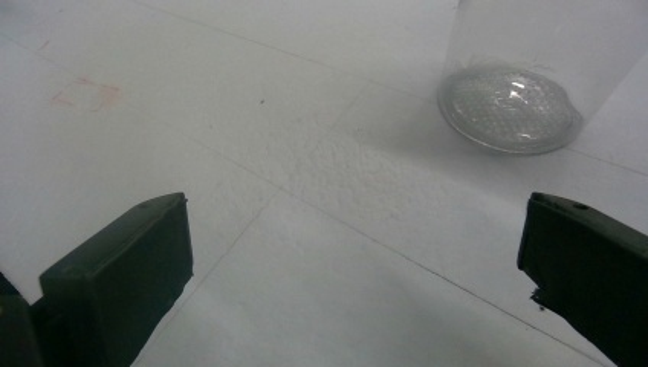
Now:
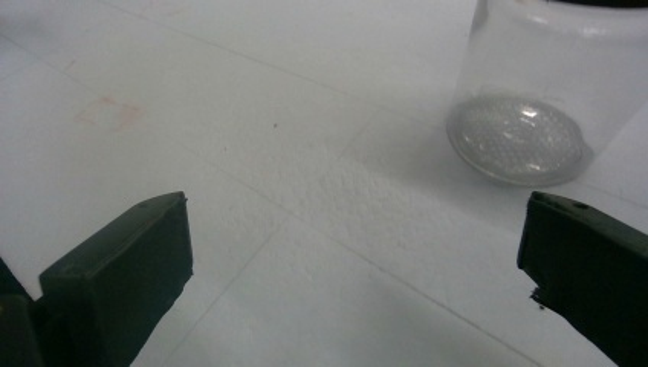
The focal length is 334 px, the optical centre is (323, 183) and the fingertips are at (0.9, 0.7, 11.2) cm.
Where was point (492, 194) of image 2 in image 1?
[485, 163]
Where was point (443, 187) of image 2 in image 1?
[436, 157]
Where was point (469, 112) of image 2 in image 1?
[460, 83]
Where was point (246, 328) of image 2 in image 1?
[237, 303]
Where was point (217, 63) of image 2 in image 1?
[200, 41]
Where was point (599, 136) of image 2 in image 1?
[590, 104]
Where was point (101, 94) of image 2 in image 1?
[78, 74]
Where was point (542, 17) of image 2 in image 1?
out of view
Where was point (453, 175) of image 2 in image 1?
[445, 145]
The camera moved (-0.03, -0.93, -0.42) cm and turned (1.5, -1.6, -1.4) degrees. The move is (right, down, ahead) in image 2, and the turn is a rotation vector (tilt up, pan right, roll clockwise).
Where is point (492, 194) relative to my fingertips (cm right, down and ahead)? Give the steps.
In image 1: (485, 163)
Lens distortion: small
Without the rotation = (485, 163) rotated by (-1.5, 1.6, 1.4) degrees = (497, 176)
Disparity in y = 176 − 194 = -18 px
Pixels from centre = 176 − 183 = -7 px
Depth = (focal length × move down − pixels from centre × move ahead) ÷ disparity = (334 × (-0.93) − (-7) × (-0.42)) ÷ (-18) = (-310.62 − 2.94) ÷ (-18) = -313.56 ÷ (-18) = 17.4 cm
Right of the camera = (x − centre x) × depth ÷ focal length = (492 − 323) × 17.4 ÷ 334 = 8.8 cm
Down from the camera = (y − centre y) × depth ÷ focal length = (194 − 183) × 17.4 ÷ 334 = 0.6 cm
Offset = (right, down, depth) − fingertips = (8.8, 0.6, 17.4) − (0.9, 0.7, 11.2) = (7.9, -0.1, 6.2) cm
Between the fingers? no
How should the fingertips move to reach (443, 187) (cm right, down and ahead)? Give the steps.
In image 1: (436, 157)
Lens distortion: small
Without the rotation = (436, 157) rotated by (-1.5, 1.6, 1.4) degrees = (447, 168)
Disparity in y = 168 − 187 = -19 px
Pixels from centre = 168 − 183 = -15 px
Depth = (focal length × move down − pixels from centre × move ahead) ÷ disparity = (334 × (-0.93) − (-15) × (-0.42)) ÷ (-19) = (-310.62 − 6.3) ÷ (-19) = -316.92 ÷ (-19) = 16.7 cm
Right of the camera = (x − centre x) × depth ÷ focal length = (443 − 323) × 16.7 ÷ 334 = 6.0 cm
Down from the camera = (y − centre y) × depth ÷ focal length = (187 − 183) × 16.7 ÷ 334 = 0.2 cm
Offset = (right, down, depth) − fingertips = (6.0, 0.2, 16.7) − (0.9, 0.7, 11.2) = (5.1, -0.5, 5.5) cm
Between the fingers? no
